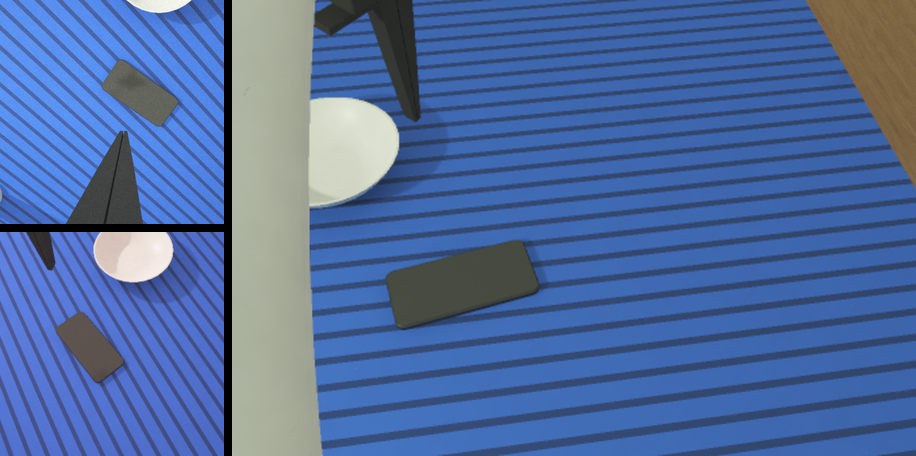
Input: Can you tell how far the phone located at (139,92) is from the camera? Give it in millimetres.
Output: 414 mm
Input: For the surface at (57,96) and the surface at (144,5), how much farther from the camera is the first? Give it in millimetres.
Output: 88 mm
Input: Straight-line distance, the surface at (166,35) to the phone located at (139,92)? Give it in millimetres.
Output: 129 mm
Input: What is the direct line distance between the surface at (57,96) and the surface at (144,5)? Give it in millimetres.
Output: 250 mm
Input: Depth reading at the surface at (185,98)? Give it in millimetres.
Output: 413 mm
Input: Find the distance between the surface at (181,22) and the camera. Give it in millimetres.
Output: 380 mm
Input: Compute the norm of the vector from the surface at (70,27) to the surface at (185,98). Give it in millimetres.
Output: 278 mm
